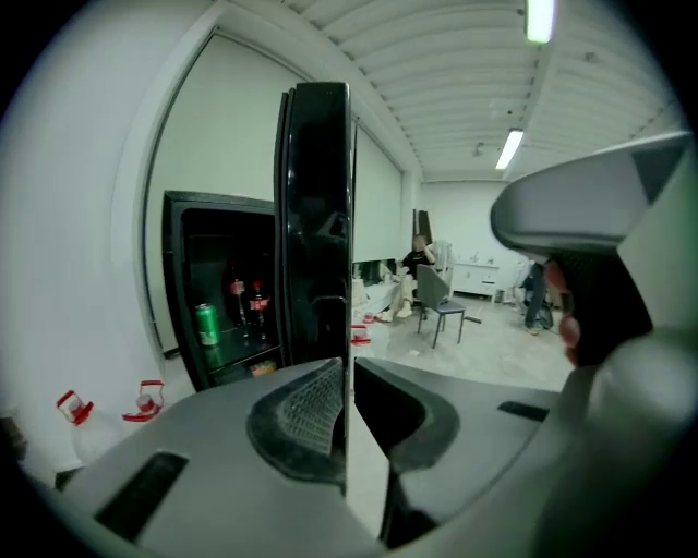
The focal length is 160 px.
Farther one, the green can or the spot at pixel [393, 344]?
the spot at pixel [393, 344]
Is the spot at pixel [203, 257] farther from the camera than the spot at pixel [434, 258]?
no
